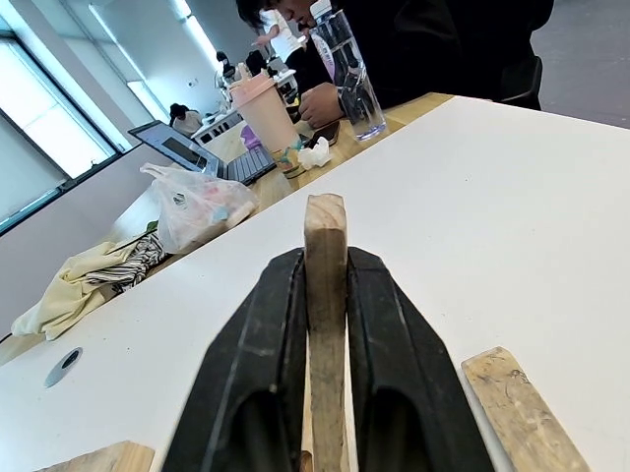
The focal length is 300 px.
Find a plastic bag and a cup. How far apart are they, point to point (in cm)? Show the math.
Plastic bag: at (202, 206), depth ~ 53.3 cm
Cup: at (259, 103), depth ~ 54.3 cm
Offset in the image plane ~ 21.2 cm
Depth offset = 54.3 - 53.3 = 1.0 cm
Straight-line distance = sqrt(offset in the image plane**2 + depth offset**2) = sqrt(21.2**2 + 1.0**2) = 21.2 cm
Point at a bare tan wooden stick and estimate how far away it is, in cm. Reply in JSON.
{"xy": [536, 444], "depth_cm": 12.3}
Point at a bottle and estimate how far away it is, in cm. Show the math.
Position in the image: (333, 38)
Edge pixels: (330, 75), (363, 61)
Size in the image = sqrt((363 - 330)**2 + (75 - 61)**2) = 36 px
Actual size ~ 5.8 cm
Depth = focal length * actual size / size in the image = 300 * 5.8 / 36 = 48.3 cm
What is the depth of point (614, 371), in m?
0.136
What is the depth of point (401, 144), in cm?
42.9
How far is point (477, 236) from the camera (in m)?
0.239
